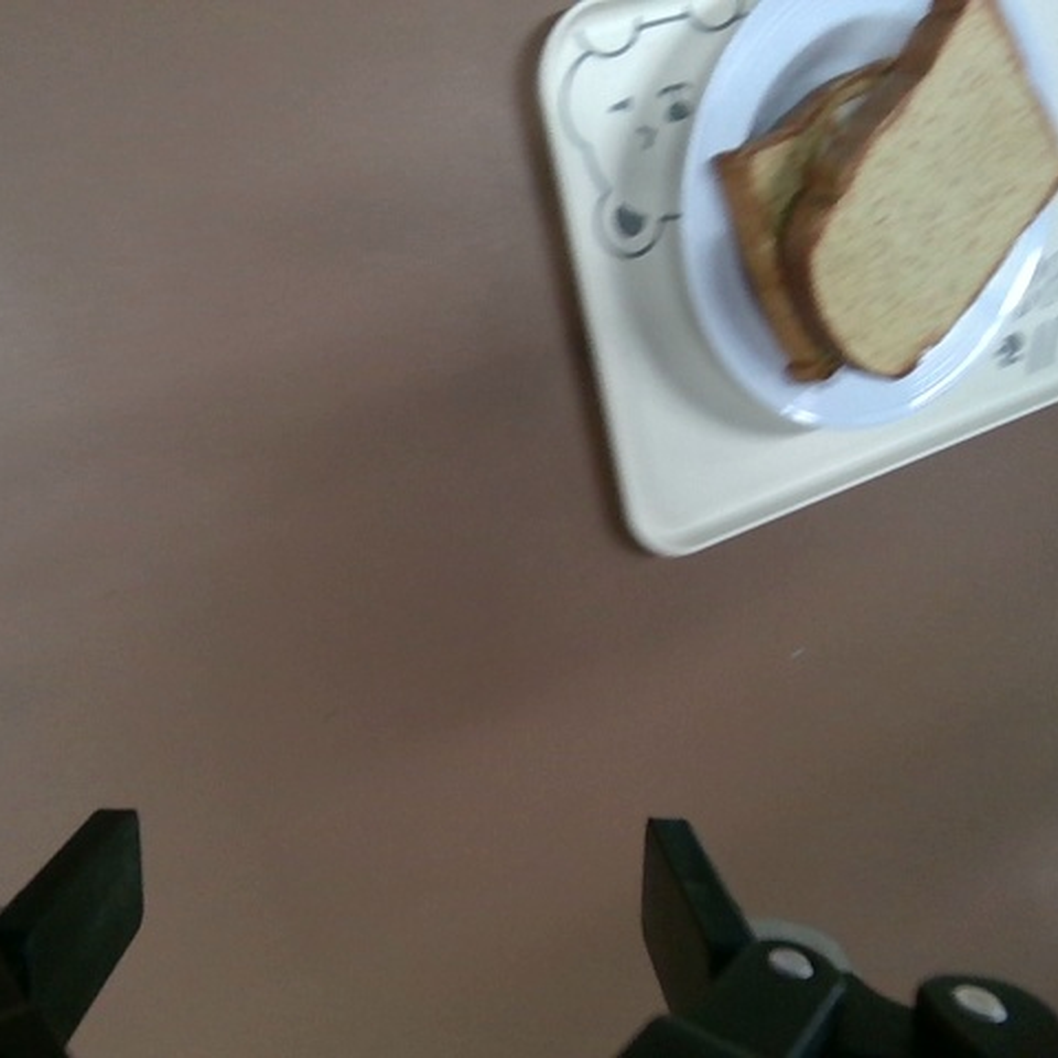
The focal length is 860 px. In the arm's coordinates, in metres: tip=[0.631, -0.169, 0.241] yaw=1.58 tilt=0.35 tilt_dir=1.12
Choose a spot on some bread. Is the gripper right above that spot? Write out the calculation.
Bread: at (922, 192)
Going straight down, the gripper lands at: (257, 557)
Offset right in the picture ~ 0.287 m
Offset up in the picture ~ 0.153 m
Picture right, in the arm's axes = (cos(yaw), sin(yaw)) = (cos(1.58), sin(1.58)) = (-0.009, 1.000)
Picture up, in the arm's axes = (-sin(yaw), cos(yaw)) = (-1.000, -0.009)
Move = offset right * picture right + offset up * picture up = 0.287 * (-0.009, 1.000) + 0.153 * (-1.000, -0.009) = (-0.156, 0.286) m
New position = tip + move = (0.631, -0.169) + (-0.156, 0.286) = (0.475, 0.117) m
Length of the move = sqrt((-0.156)**2 + 0.286**2) = 0.326 m
Lined up (within 0.02 m)? 0.326 >= 0.02, so no
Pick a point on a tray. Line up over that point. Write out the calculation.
Tray: at (713, 463)
Going straight down, the gripper lands at: (257, 557)
Offset right in the picture ~ 0.239 m
Offset up in the picture ~ 0.027 m
Picture right, in the arm's axes = (cos(yaw), sin(yaw)) = (cos(1.58), sin(1.58)) = (-0.009, 1.000)
Picture up, in the arm's axes = (-sin(yaw), cos(yaw)) = (-1.000, -0.009)
Move = offset right * picture right + offset up * picture up = 0.239 * (-0.009, 1.000) + 0.027 * (-1.000, -0.009) = (-0.029, 0.239) m
New position = tip + move = (0.631, -0.169) + (-0.029, 0.239) = (0.602, 0.070) m
Length of the move = sqrt((-0.029)**2 + 0.239**2) = 0.241 m
Lined up before the move (within 0.02 m)? 0.241 >= 0.02, so no
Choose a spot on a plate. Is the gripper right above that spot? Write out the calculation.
Plate: at (790, 45)
Going straight down, the gripper lands at: (257, 557)
Offset right in the picture ~ 0.251 m
Offset up in the picture ~ 0.223 m
Picture right, in the arm's axes = (cos(yaw), sin(yaw)) = (cos(1.58), sin(1.58)) = (-0.009, 1.000)
Picture up, in the arm's axes = (-sin(yaw), cos(yaw)) = (-1.000, -0.009)
Move = offset right * picture right + offset up * picture up = 0.251 * (-0.009, 1.000) + 0.223 * (-1.000, -0.009) = (-0.225, 0.249) m
New position = tip + move = (0.631, -0.169) + (-0.225, 0.249) = (0.406, 0.080) m
Length of the move = sqrt((-0.225)**2 + 0.249**2) = 0.336 m
Lined up (within 0.02 m)? 0.336 >= 0.02, so no
